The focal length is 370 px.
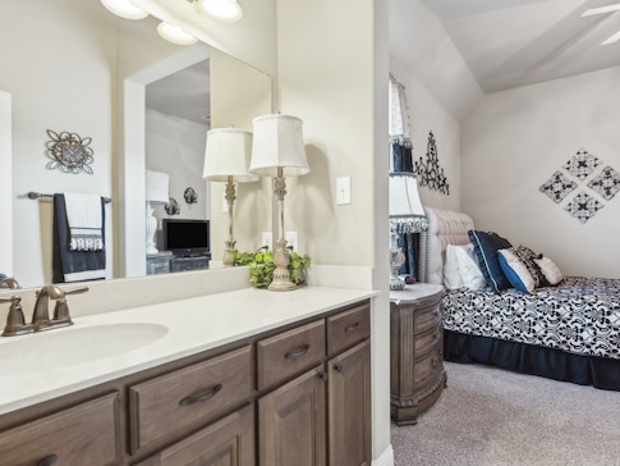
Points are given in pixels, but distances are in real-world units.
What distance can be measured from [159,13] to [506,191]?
14.6 ft

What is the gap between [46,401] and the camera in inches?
24.9

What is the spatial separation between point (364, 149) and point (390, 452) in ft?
4.61

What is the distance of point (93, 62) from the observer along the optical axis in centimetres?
132

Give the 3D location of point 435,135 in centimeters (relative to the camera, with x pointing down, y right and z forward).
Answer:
(-108, 140, 415)

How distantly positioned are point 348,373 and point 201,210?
0.96m

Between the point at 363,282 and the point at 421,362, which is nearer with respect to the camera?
the point at 363,282

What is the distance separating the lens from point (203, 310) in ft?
4.19

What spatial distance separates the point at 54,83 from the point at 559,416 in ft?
9.77

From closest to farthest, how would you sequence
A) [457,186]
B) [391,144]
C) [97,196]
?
[97,196] → [391,144] → [457,186]

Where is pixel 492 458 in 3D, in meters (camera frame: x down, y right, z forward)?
(1.11, 0.90, 1.79)

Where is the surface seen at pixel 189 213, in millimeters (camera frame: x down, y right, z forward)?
(-86, -533, 1670)

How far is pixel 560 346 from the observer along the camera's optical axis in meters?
2.69

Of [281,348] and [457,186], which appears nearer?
[281,348]

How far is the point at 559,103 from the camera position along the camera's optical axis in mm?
4386

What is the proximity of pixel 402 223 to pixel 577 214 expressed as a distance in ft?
9.80

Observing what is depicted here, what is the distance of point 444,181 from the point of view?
435 cm

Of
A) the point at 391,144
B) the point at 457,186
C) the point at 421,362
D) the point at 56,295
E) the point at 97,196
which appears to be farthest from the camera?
the point at 457,186

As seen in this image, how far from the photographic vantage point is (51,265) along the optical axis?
118cm

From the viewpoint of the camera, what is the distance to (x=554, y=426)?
208 centimetres

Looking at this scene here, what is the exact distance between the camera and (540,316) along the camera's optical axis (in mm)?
2770

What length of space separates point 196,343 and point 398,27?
9.73 feet

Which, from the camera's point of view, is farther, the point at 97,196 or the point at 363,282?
the point at 363,282
